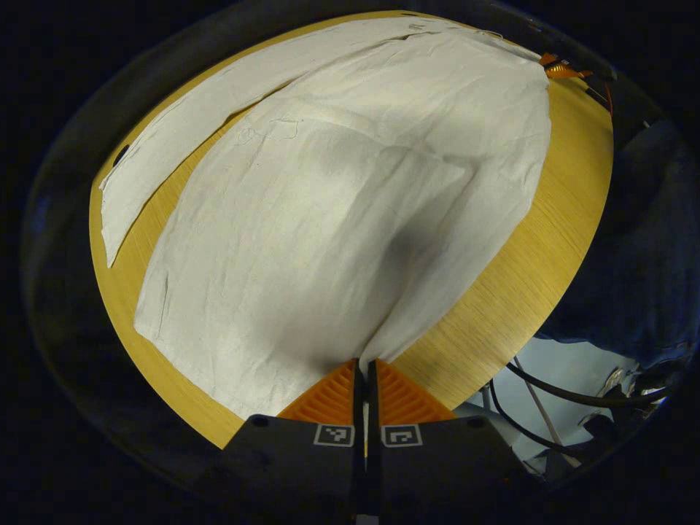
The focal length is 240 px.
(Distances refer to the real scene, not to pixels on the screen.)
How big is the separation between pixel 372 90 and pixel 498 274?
212 millimetres

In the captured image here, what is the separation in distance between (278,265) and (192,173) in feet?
0.535

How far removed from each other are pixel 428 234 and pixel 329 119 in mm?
139

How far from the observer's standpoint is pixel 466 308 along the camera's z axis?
137mm

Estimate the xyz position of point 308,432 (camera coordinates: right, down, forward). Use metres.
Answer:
(-0.017, 0.070, 0.063)

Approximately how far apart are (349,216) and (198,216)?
0.451ft

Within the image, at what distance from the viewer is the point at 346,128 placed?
0.160m

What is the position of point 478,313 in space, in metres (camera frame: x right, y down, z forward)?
(0.085, 0.038, 0.135)

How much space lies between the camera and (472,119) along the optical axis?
0.475 feet

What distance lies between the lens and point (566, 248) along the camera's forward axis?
125 mm

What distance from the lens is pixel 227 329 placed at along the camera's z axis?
16.2cm

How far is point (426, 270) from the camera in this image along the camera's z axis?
14.0 centimetres

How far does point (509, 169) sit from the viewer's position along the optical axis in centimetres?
13.4

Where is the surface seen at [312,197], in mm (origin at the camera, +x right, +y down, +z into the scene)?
(-27, -51, 157)

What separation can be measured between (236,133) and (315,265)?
0.180m

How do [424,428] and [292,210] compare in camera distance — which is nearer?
[424,428]

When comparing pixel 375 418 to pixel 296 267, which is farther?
pixel 296 267

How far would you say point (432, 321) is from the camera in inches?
5.47

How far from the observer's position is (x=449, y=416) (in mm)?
73

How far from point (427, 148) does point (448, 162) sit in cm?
2.0
